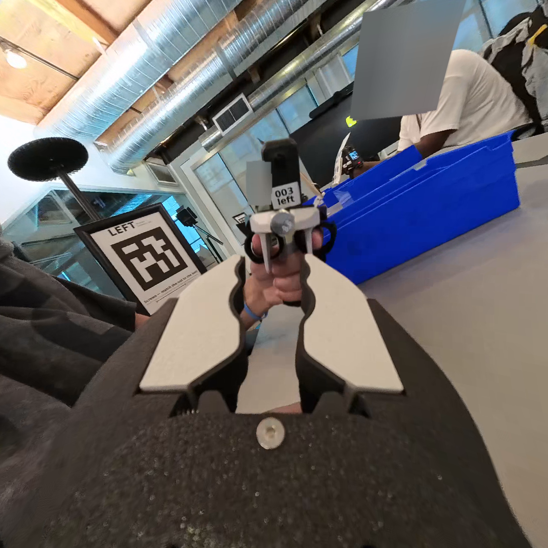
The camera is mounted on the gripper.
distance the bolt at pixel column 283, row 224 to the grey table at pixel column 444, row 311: 7.6 in
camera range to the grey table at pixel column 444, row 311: 9.1 in
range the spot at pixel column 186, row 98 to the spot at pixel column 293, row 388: 147.5 in
